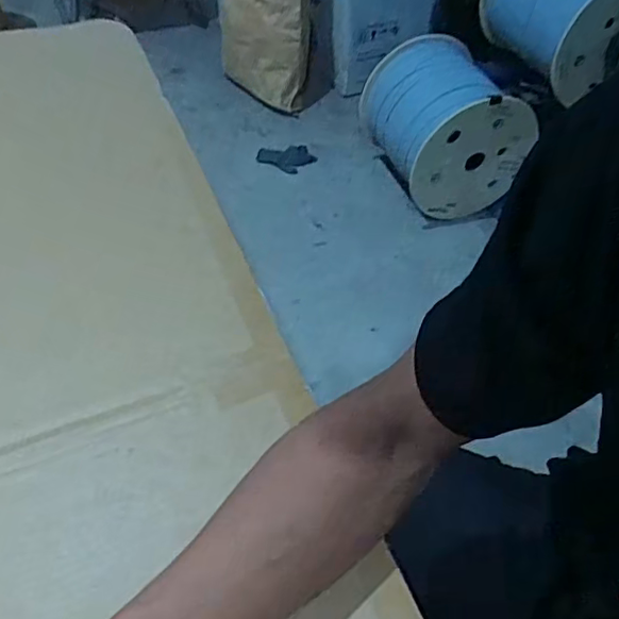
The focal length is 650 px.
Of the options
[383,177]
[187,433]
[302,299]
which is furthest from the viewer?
[383,177]

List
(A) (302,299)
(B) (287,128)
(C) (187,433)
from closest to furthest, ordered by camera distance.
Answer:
(C) (187,433) < (A) (302,299) < (B) (287,128)

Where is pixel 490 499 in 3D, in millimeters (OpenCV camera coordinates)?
(147, 153, 527)

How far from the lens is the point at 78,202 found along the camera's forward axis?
66.9 cm

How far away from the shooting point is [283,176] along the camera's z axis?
6.066 feet

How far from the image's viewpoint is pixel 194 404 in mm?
502

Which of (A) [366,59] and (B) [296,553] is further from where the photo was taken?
(A) [366,59]

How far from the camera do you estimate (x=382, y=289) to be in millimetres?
1591

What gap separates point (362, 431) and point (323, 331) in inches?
44.28

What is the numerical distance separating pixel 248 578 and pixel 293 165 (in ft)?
5.343

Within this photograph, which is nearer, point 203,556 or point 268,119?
point 203,556

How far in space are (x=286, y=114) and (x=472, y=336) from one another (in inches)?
71.87

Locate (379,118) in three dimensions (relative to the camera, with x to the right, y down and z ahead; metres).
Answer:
(0.191, -0.522, 1.785)

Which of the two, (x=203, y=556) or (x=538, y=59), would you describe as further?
(x=538, y=59)

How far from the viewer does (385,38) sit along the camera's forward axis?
2.107m

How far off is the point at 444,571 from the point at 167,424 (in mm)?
255

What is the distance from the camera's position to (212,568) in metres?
0.349

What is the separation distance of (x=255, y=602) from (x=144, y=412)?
7.51 inches

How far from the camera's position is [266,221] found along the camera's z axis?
170.2cm

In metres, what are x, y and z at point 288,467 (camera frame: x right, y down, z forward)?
(-0.012, 0.093, 0.385)

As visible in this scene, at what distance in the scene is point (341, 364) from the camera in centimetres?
145.3

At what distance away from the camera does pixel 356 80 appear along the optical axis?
81.33 inches

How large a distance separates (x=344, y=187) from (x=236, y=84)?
0.532 metres
